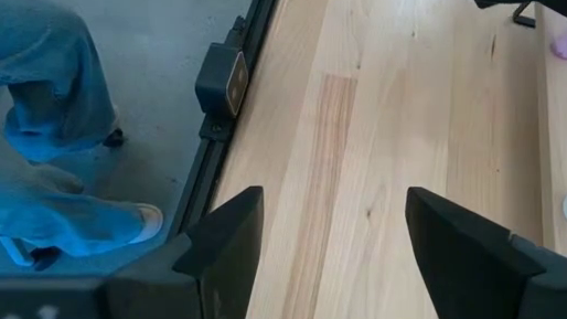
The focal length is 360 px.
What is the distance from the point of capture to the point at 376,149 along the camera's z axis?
31.9cm

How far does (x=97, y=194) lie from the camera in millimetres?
1079

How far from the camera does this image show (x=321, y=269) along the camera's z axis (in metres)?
0.283

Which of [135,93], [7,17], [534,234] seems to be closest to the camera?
[534,234]

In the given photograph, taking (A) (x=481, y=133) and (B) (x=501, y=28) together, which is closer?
(A) (x=481, y=133)

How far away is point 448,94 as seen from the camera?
34.2cm

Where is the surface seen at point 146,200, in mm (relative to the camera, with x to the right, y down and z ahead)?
(-400, 118, 1082)

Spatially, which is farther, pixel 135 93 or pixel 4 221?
pixel 135 93

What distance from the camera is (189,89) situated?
3.963 feet

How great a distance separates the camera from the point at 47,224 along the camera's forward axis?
0.681 meters

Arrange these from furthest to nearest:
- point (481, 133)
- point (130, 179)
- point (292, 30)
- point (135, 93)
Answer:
point (135, 93)
point (130, 179)
point (292, 30)
point (481, 133)

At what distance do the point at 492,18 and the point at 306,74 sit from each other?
22.5cm

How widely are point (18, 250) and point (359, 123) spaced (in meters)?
0.941

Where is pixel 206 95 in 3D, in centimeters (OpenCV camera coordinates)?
(-5.8, -4.9, 27.6)

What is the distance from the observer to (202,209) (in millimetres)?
296

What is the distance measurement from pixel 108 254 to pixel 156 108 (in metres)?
0.458

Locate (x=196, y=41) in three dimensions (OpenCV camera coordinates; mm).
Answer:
(-305, -418, 1274)

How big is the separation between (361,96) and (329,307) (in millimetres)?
187

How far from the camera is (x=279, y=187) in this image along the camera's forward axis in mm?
306

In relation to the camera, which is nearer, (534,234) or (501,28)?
(534,234)

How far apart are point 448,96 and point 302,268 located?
0.215 m

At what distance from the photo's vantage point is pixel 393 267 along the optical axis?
0.284 metres

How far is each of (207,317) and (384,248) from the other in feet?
0.817
